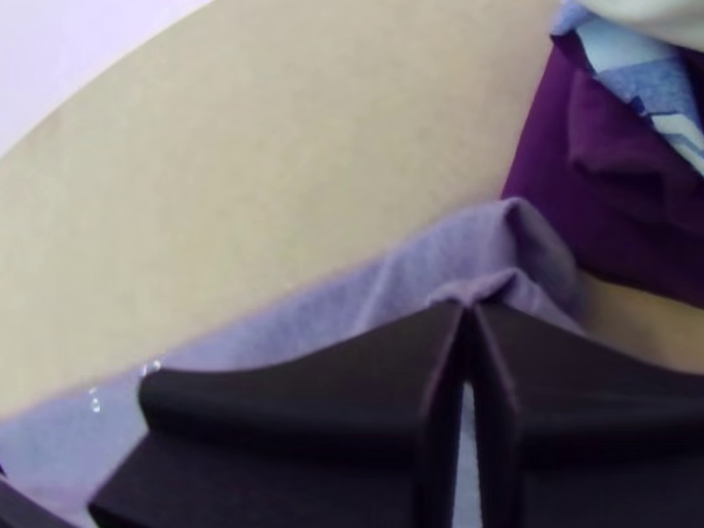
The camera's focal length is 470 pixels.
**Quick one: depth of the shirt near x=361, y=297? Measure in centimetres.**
17.6 centimetres

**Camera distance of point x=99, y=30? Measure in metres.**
0.291 metres

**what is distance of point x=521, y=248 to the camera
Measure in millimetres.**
149 millimetres

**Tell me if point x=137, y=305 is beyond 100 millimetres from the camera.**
yes

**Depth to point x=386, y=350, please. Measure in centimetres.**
6.8 centimetres

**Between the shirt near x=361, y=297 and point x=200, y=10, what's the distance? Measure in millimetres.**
205 millimetres

